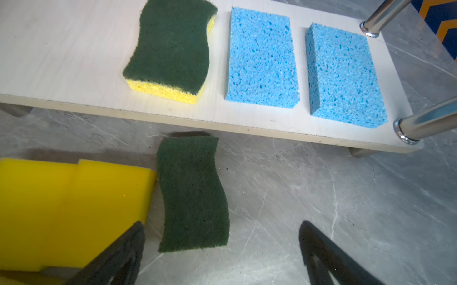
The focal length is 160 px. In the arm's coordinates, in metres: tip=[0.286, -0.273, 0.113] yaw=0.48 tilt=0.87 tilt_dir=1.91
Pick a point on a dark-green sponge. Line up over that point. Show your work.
Dark-green sponge: pixel (197, 222)
Spot straight below the gripper: (209, 223)
Gap right in the image ≈ -0.012 m
Gap up in the image ≈ 0.002 m
Image right, in the arm's axes = (cos(yaw), sin(yaw)) = (cos(0.48), sin(0.48)) = (0.887, 0.462)
Image up, in the arm's axes = (-sin(yaw), cos(yaw)) = (-0.462, 0.887)
Move = gap right * image right + gap up * image up = -0.012 * (0.887, 0.462) + 0.002 * (-0.462, 0.887) = (-0.012, -0.004) m
Target = tip + move = (0.286, -0.273) + (-0.012, -0.004) = (0.274, -0.277) m
Length of the move = sqrt((-0.012)^2 + (-0.004)^2) = 0.013 m
Already lined up (within 0.02 m)? 0.013 < 0.02, so yes
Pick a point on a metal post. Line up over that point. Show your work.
Metal post: pixel (383, 18)
Spot straight below the gripper: (209, 223)
Gap right in the image ≈ 0.230 m
Gap up in the image ≈ 0.241 m
Image right, in the arm's axes = (cos(yaw), sin(yaw)) = (cos(0.48), sin(0.48)) = (0.887, 0.462)
Image up, in the arm's axes = (-sin(yaw), cos(yaw)) = (-0.462, 0.887)
Move = gap right * image right + gap up * image up = 0.230 * (0.887, 0.462) + 0.241 * (-0.462, 0.887) = (0.093, 0.320) m
Target = tip + move = (0.286, -0.273) + (0.093, 0.320) = (0.379, 0.047) m
Length of the move = sqrt(0.093^2 + 0.320^2) = 0.333 m
Already lined up (within 0.02 m)? 0.333 >= 0.02, so no
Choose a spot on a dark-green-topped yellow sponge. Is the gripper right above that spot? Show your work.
Dark-green-topped yellow sponge: pixel (165, 70)
Spot straight below the gripper: (209, 223)
Gap right in the image ≈ -0.047 m
Gap up in the image ≈ 0.118 m
Image right, in the arm's axes = (cos(yaw), sin(yaw)) = (cos(0.48), sin(0.48)) = (0.887, 0.462)
Image up, in the arm's axes = (-sin(yaw), cos(yaw)) = (-0.462, 0.887)
Move = gap right * image right + gap up * image up = -0.047 * (0.887, 0.462) + 0.118 * (-0.462, 0.887) = (-0.096, 0.083) m
Target = tip + move = (0.286, -0.273) + (-0.096, 0.083) = (0.190, -0.190) m
Length of the move = sqrt((-0.096)^2 + 0.083^2) = 0.127 m
Lined up (within 0.02 m)? 0.127 >= 0.02, so no
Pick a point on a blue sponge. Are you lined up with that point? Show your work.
Blue sponge: pixel (345, 92)
Spot straight below the gripper: (209, 223)
Gap right in the image ≈ 0.138 m
Gap up in the image ≈ 0.120 m
Image right, in the arm's axes = (cos(yaw), sin(yaw)) = (cos(0.48), sin(0.48)) = (0.887, 0.462)
Image up, in the arm's axes = (-sin(yaw), cos(yaw)) = (-0.462, 0.887)
Move = gap right * image right + gap up * image up = 0.138 * (0.887, 0.462) + 0.120 * (-0.462, 0.887) = (0.067, 0.170) m
Target = tip + move = (0.286, -0.273) + (0.067, 0.170) = (0.353, -0.103) m
Length of the move = sqrt(0.067^2 + 0.170^2) = 0.183 m
Lined up (within 0.02 m)? 0.183 >= 0.02, so no
